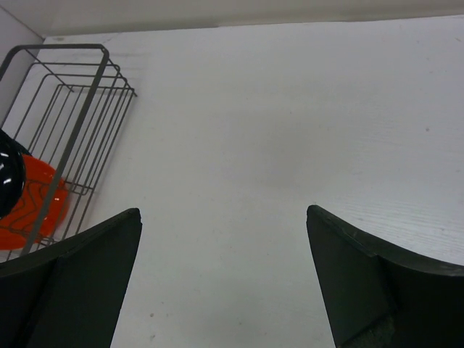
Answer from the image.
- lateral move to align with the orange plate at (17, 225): 328mm to the left
